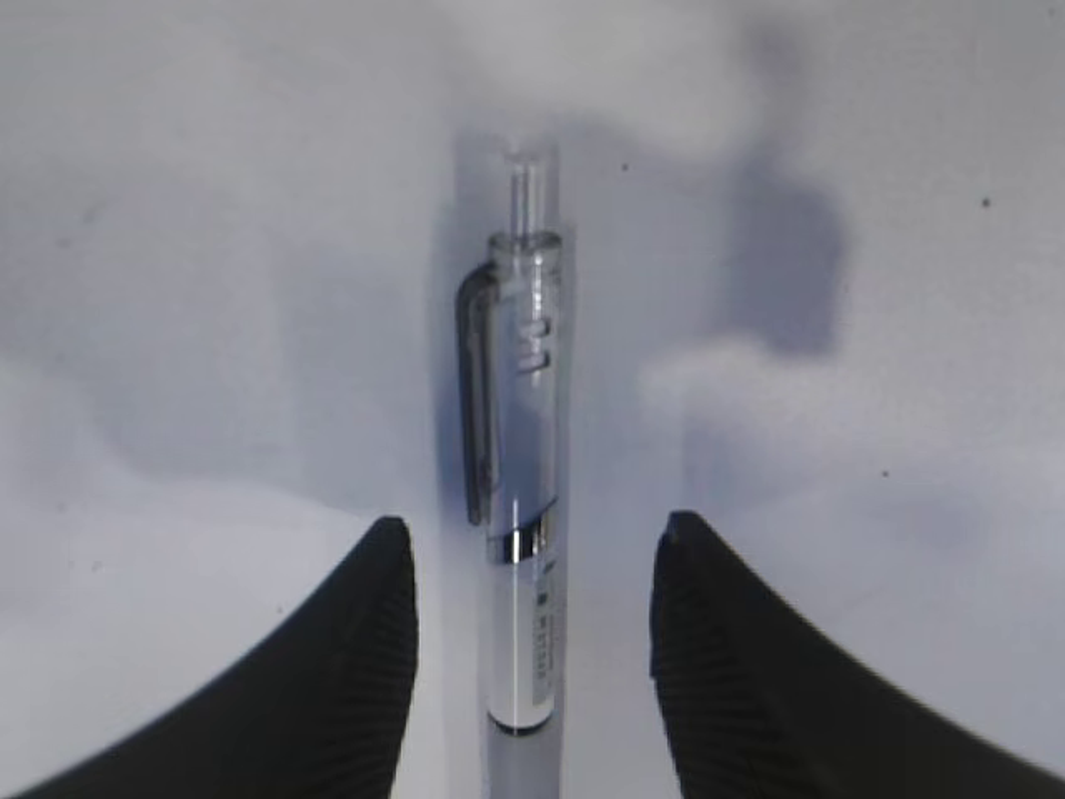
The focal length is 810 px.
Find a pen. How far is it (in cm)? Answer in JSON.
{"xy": [508, 308], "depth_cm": 11.8}
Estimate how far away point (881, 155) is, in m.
0.117
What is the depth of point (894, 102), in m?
0.115
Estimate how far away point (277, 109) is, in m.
0.117
